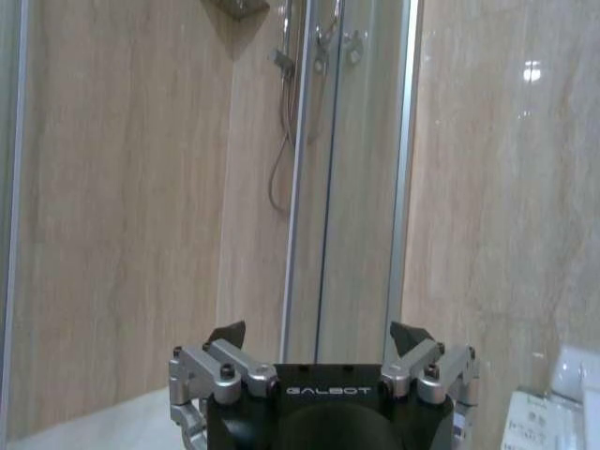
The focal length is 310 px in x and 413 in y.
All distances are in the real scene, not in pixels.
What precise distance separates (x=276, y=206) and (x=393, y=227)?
0.51 meters

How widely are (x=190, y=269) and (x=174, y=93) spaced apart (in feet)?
1.87

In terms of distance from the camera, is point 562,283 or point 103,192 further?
point 103,192

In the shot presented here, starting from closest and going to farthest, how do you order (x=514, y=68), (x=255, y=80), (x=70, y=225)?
(x=514, y=68) → (x=70, y=225) → (x=255, y=80)

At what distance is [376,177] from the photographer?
3.270 ft

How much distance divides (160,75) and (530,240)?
1316mm

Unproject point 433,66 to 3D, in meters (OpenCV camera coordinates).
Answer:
(0.389, -0.361, 0.903)

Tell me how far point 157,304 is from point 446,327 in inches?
42.66

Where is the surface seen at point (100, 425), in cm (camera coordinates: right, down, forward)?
(-71.2, 52.1, 106.7)

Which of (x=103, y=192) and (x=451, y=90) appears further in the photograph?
(x=103, y=192)

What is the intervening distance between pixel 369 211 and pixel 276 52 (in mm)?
578

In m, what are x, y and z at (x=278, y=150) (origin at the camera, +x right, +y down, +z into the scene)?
(-0.099, -0.244, 1.274)

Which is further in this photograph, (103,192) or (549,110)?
(103,192)

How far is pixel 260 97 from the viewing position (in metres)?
1.36

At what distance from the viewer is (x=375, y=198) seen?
3.264 feet

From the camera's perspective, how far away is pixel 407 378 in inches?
5.27

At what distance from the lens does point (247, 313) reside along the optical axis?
134.1 centimetres

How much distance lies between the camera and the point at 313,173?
2.122ft

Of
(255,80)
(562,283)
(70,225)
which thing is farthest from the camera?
(255,80)

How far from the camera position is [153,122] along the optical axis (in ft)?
3.96

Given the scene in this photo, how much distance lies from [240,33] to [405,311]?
1207 millimetres

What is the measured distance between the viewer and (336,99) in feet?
2.12

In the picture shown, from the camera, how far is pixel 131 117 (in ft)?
3.75
